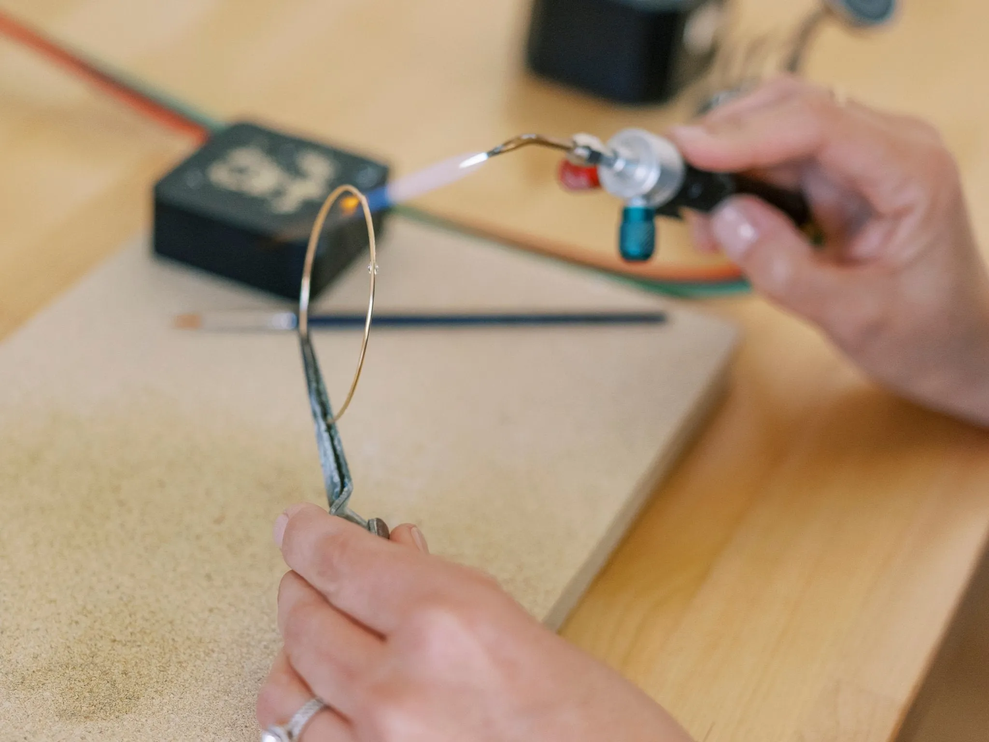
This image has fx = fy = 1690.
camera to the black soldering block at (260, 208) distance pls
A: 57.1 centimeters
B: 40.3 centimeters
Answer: A
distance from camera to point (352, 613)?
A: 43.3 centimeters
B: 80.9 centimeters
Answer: A
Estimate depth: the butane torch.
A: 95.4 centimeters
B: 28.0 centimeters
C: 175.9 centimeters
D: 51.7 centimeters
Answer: D
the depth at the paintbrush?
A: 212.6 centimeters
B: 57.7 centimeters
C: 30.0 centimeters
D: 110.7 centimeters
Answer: B
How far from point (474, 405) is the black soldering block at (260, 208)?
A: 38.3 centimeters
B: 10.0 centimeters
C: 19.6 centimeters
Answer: B
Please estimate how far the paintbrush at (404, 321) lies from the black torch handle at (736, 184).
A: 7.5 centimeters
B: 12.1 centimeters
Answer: B
